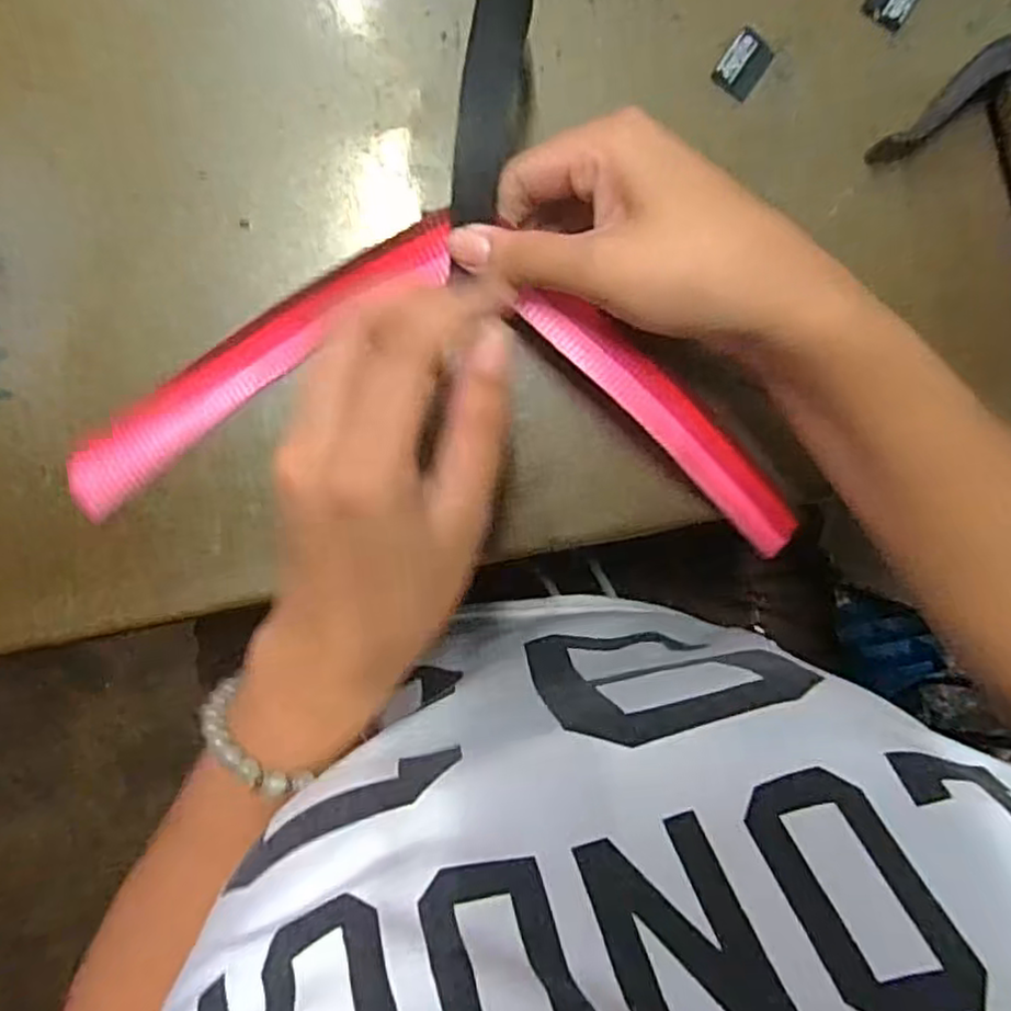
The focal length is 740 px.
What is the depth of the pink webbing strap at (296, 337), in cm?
30.3
